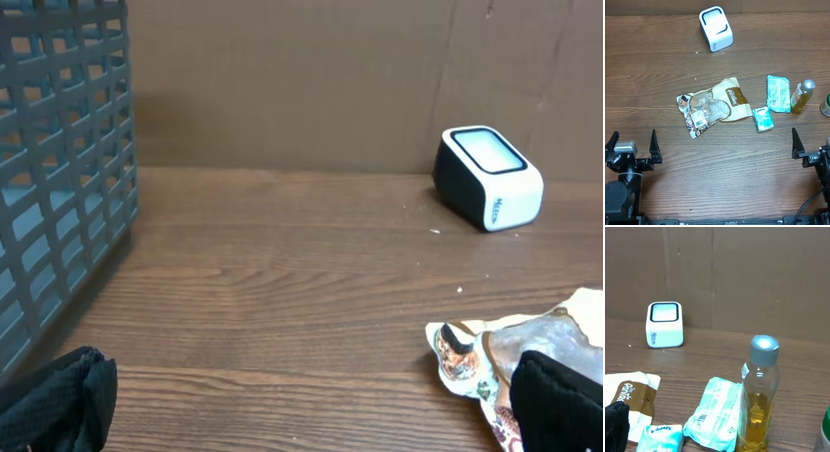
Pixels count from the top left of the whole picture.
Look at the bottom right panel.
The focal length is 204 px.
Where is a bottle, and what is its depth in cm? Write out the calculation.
Location: (760, 395)
Opposite edges: (742, 392), (775, 395)
Apparent span = √((775 - 742)² + (395 - 392)²) = 33 px
Physical span ≈ 3.7 cm
Distance = focal length · physical span / apparent span = 204 · 3.7 / 33 = 22.9 cm
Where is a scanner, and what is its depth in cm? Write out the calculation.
Location: (665, 324)
Opposite edges: (645, 324), (682, 324)
Apparent span = 682 - 645 = 37 px
Physical span ≈ 9.0 cm
Distance = focal length · physical span / apparent span = 204 · 9.0 / 37 = 49.6 cm
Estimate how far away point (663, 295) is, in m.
0.636
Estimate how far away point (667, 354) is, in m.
0.493
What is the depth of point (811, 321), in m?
0.584
